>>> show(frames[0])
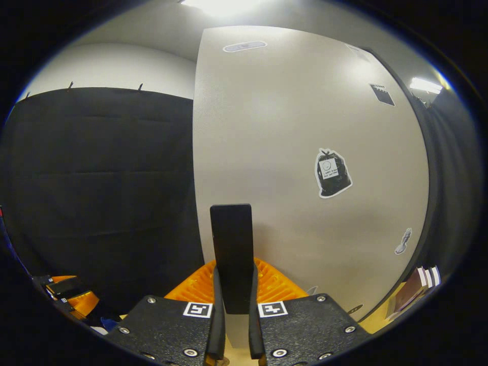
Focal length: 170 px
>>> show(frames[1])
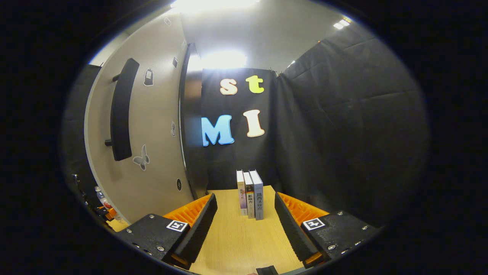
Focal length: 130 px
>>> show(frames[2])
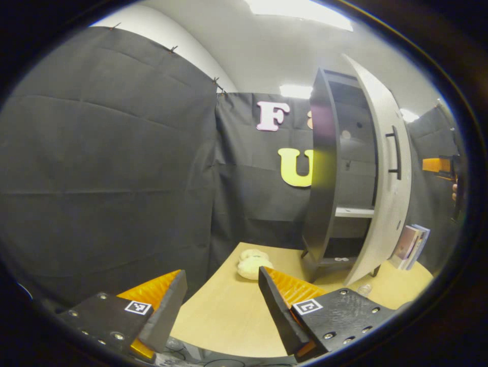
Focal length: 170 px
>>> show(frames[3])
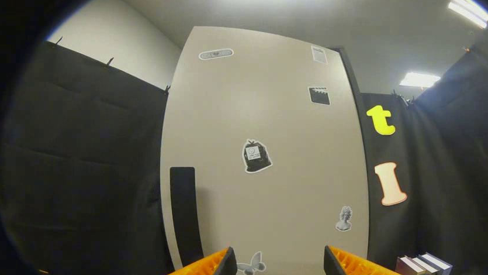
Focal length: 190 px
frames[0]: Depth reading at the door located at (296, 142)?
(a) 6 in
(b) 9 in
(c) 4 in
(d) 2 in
(a)
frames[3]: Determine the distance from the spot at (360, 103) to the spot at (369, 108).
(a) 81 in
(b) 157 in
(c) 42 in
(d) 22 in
(c)
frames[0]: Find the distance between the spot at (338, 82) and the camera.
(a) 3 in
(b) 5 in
(b)
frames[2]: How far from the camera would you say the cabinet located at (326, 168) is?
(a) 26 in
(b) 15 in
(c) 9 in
(a)
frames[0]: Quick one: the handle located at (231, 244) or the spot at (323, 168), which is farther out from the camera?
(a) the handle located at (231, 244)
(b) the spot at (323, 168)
(b)
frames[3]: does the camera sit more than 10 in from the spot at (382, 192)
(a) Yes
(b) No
(a)
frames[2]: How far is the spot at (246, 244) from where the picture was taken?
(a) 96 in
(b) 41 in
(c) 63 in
(b)
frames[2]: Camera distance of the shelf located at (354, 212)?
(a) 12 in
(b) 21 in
(b)
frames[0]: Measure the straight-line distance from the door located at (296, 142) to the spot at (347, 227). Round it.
4 in.
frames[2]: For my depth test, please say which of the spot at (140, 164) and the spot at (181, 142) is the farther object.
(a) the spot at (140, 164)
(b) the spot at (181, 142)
(b)
